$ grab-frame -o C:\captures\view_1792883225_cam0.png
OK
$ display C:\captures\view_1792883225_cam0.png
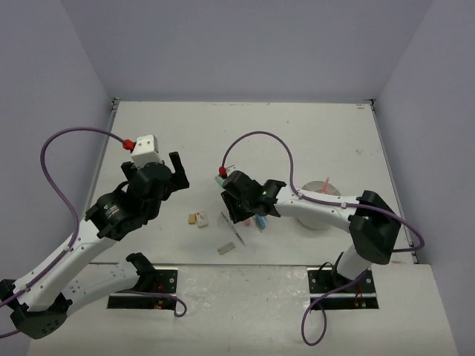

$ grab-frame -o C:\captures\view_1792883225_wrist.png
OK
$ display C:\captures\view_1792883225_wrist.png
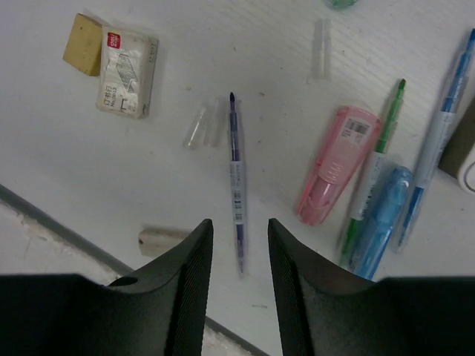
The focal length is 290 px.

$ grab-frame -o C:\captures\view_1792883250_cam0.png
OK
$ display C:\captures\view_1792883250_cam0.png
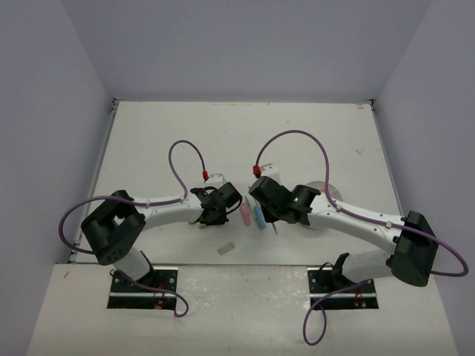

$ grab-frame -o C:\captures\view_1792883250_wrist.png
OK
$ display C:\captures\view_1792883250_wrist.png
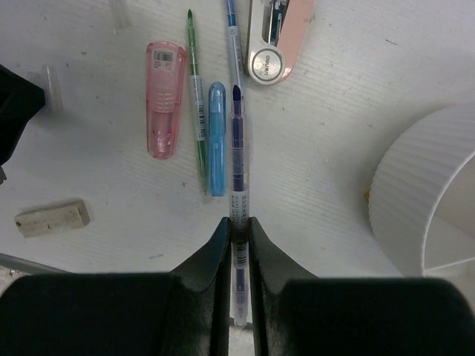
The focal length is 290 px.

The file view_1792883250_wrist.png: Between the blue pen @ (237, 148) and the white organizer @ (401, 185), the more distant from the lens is the white organizer.
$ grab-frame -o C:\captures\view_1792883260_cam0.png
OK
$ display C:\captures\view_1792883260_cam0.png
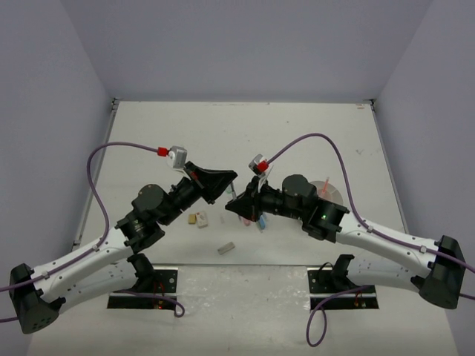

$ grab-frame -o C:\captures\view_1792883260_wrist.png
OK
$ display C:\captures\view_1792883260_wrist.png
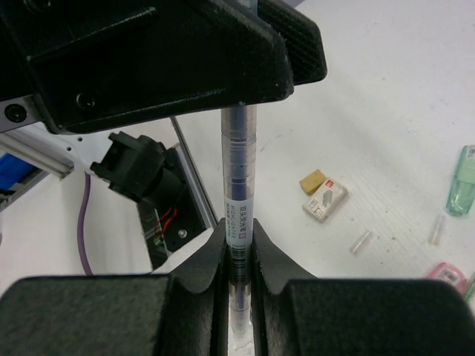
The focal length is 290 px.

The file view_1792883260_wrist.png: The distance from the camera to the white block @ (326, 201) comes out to 37.2 centimeters.
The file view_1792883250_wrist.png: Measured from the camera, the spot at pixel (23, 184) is 23.9 centimeters away.
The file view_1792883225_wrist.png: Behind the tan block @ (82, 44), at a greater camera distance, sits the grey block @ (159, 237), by 4.4 centimeters.
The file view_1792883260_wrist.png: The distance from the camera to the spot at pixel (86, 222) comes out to 58.5 centimeters.
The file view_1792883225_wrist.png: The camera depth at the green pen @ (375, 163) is 18.6 centimeters.
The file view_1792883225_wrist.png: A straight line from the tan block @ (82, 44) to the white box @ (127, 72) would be 3.7 centimeters long.
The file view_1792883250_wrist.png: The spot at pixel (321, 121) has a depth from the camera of 23.3 centimeters.
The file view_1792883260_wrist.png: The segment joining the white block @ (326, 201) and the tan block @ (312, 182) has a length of 3.6 centimeters.
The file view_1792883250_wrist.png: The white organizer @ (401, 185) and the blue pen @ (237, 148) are 12.4 centimeters apart.
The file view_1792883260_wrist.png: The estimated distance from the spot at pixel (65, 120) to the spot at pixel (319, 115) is 40.8 centimeters.
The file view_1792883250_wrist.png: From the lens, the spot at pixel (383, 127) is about 23.6 centimeters away.
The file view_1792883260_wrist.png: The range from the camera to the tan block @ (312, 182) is 39.6 centimeters.
